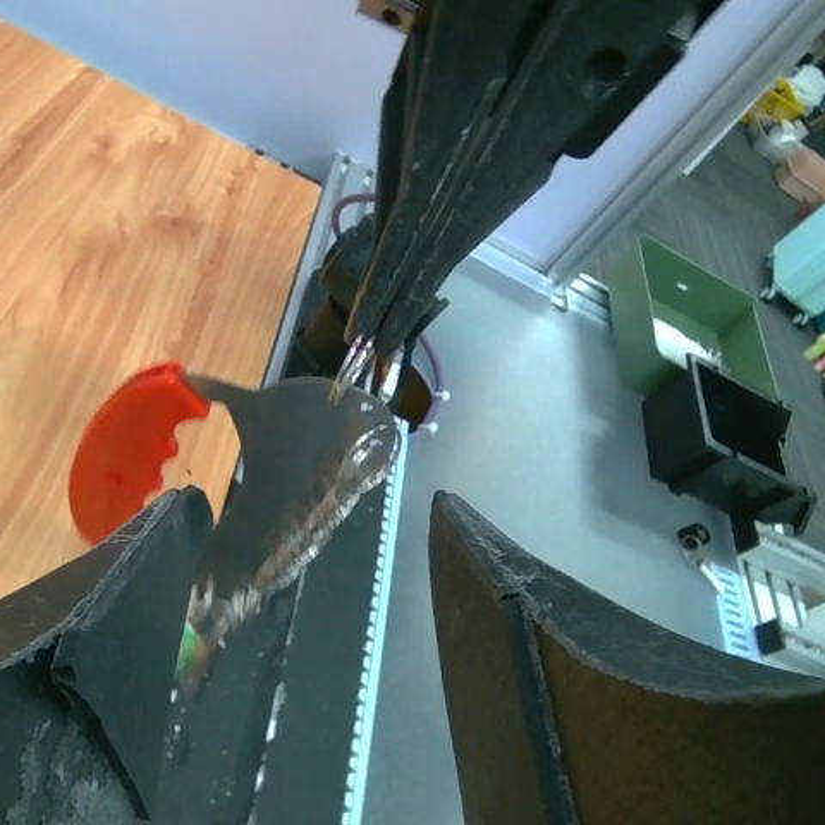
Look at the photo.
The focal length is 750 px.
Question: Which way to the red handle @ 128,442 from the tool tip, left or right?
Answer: Left

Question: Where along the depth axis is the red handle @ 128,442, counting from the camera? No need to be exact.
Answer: 9 inches

